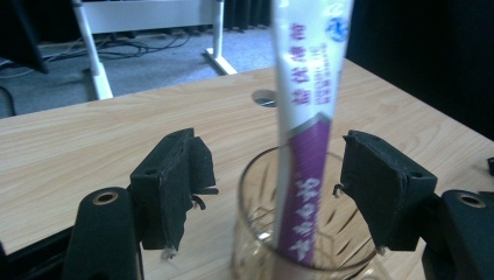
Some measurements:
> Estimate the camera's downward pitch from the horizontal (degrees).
42
